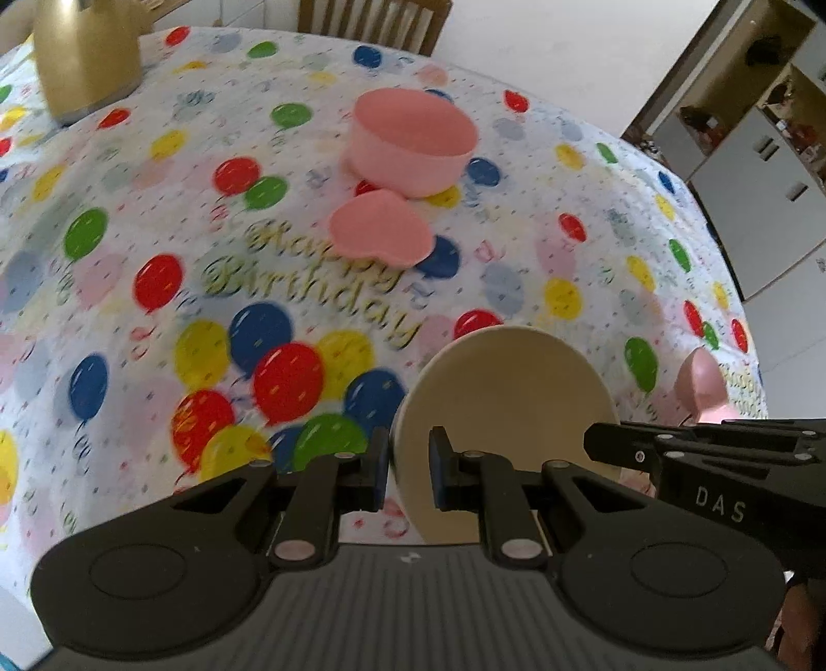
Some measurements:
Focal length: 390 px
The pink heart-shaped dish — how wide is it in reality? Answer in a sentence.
The physical width of the pink heart-shaped dish comes out to 7.7 centimetres.
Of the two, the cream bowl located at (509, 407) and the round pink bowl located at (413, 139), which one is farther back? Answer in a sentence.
Looking at the cream bowl located at (509, 407) and the round pink bowl located at (413, 139), the one further back is the round pink bowl.
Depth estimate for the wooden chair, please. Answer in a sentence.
The wooden chair is at a depth of 82.9 centimetres.
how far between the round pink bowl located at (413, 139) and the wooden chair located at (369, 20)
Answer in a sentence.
The segment joining the round pink bowl located at (413, 139) and the wooden chair has a length of 91.5 centimetres.
